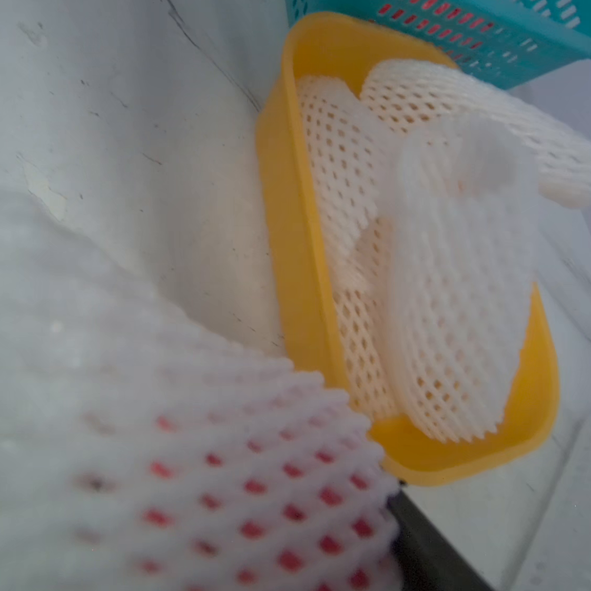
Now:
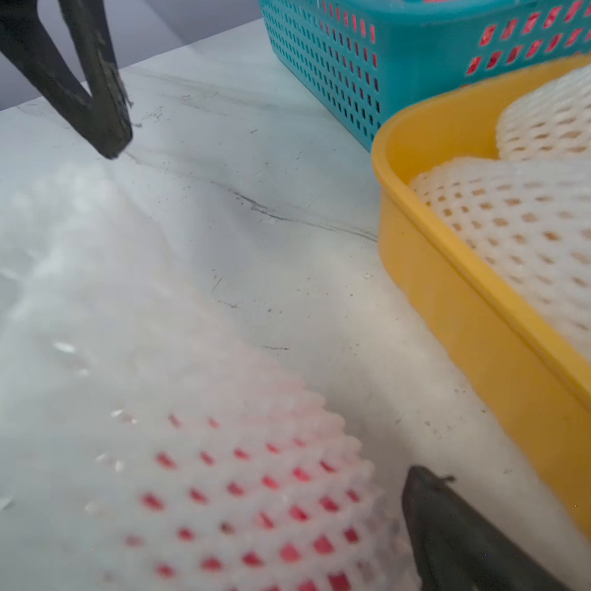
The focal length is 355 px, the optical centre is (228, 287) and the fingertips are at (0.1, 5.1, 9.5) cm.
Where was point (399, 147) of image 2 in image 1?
[307, 43]
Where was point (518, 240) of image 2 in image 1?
[330, 158]
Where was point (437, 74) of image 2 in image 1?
out of view
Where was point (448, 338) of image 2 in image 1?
[269, 203]
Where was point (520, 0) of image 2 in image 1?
out of view
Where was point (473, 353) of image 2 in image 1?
[277, 217]
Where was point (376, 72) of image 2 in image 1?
out of view
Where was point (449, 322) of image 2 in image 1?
[274, 193]
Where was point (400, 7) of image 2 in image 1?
out of view
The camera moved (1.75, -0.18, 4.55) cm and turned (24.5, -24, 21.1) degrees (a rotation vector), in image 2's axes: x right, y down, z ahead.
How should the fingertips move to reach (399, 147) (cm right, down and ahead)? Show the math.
Match in image 1: (307, 43)
Lens distortion: small, but non-square pixels can throw off triangulation
Depth by eye: about 17.7 cm
Right of the camera: about 8.5 cm
Down from the camera: about -6.5 cm
Offset = (right, down, depth) - fingertips = (8.5, -6.5, 17.7) - (0.1, 5.1, 9.5) = (8.4, -11.6, 8.2) cm
Between the fingers? no
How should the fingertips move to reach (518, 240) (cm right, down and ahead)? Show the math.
Match in image 1: (330, 158)
Lens distortion: small, but non-square pixels can throw off triangulation
Depth by eye: about 10.7 cm
Right of the camera = (x - centre x) * depth / focal length = (518 - 228) * 10.7 / 355 = 8.7 cm
Down from the camera = (y - centre y) * depth / focal length = (240 - 287) * 10.7 / 355 = -1.4 cm
Offset = (right, down, depth) - fingertips = (8.7, -1.4, 10.7) - (0.1, 5.1, 9.5) = (8.6, -6.5, 1.2) cm
Between the fingers? no
